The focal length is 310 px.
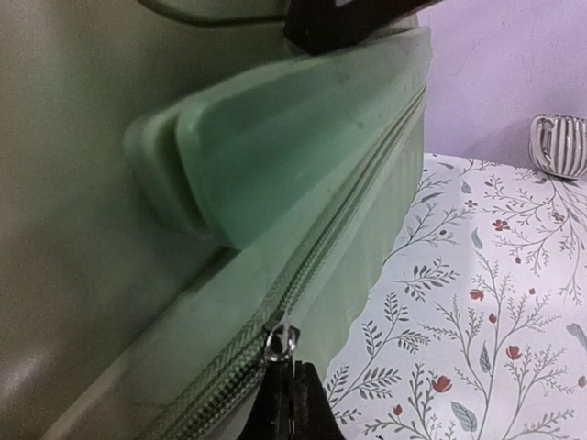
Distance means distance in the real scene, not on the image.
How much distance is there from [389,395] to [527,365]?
0.096 meters

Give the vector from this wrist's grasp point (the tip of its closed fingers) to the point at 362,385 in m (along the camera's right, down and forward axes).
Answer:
(0.045, 0.054, 0.078)

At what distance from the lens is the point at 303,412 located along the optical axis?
64 mm

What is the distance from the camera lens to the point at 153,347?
61 millimetres

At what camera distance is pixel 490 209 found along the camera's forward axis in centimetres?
28.4

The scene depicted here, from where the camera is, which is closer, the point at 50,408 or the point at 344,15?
the point at 50,408

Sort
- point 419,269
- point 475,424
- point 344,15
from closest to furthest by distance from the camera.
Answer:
1. point 344,15
2. point 475,424
3. point 419,269

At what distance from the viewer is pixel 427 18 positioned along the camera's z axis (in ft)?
1.153

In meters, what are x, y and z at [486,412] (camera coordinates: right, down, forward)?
(0.115, 0.115, 0.133)

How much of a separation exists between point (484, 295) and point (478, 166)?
0.731 feet

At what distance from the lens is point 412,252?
0.855ft

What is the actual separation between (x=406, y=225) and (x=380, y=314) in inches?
4.40

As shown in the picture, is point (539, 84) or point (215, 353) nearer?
point (215, 353)

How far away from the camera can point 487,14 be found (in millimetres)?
302

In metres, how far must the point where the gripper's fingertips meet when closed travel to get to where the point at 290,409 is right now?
0.026

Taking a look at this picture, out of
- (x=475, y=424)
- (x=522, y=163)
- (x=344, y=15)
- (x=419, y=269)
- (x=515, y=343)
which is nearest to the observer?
(x=344, y=15)

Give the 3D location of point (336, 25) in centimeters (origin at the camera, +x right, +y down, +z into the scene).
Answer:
(1.2, -4.9, 7.0)

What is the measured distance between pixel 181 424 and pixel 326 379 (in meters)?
0.134

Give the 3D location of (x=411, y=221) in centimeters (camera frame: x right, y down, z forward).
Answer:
(12.0, 0.5, 29.6)

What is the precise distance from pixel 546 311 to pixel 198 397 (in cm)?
23.9

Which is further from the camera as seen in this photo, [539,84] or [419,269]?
[539,84]

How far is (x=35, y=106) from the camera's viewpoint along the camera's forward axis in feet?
0.122

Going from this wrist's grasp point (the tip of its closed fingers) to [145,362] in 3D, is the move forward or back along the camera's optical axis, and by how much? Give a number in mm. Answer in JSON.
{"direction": "back", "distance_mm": 34}

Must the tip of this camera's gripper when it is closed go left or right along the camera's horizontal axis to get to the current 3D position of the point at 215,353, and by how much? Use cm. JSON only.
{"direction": "left", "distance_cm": 2.0}

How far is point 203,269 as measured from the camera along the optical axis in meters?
0.073

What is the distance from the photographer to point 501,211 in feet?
0.911

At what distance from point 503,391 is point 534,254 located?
14.0 cm
